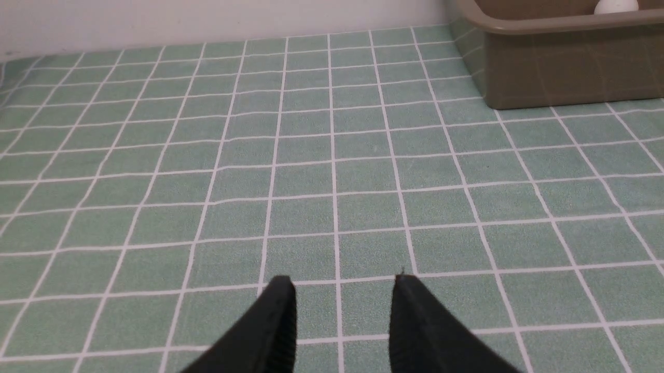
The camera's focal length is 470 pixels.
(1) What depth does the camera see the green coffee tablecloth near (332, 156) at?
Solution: It's roughly 38.0 centimetres from the lens.
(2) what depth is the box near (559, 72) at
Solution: 37.6 centimetres, roughly.
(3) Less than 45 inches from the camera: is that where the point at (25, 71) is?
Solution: yes
